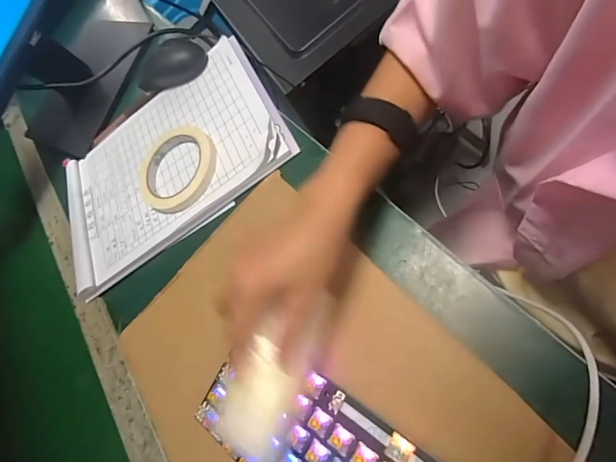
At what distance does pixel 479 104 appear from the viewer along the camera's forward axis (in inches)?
10.82

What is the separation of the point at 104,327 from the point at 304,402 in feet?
0.861

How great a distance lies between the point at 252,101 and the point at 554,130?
291mm

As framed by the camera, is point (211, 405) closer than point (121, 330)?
Yes

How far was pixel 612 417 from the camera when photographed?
21.8 centimetres

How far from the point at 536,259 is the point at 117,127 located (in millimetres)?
516

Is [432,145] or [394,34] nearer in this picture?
[394,34]

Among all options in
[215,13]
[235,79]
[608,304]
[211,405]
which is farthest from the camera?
[215,13]

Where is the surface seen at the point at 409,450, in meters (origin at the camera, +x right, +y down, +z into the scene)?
(0.064, 0.141, 0.237)

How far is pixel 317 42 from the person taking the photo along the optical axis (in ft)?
1.845

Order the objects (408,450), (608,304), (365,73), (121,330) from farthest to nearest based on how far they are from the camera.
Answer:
1. (365,73)
2. (121,330)
3. (608,304)
4. (408,450)

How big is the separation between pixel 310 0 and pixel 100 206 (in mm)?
446

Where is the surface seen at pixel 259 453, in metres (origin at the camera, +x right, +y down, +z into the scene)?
(-0.037, 0.166, 0.272)

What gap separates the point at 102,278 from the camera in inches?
16.30

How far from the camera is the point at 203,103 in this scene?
0.441 metres

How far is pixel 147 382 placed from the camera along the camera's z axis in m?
0.355

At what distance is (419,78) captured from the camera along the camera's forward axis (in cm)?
27.7

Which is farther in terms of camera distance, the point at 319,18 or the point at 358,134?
the point at 319,18

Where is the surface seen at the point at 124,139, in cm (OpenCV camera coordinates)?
(-25.0, -12.4, 48.3)

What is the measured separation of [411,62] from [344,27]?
0.327m

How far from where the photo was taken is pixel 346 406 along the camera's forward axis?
0.264m

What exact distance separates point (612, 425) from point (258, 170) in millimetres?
321

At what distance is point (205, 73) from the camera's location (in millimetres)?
457
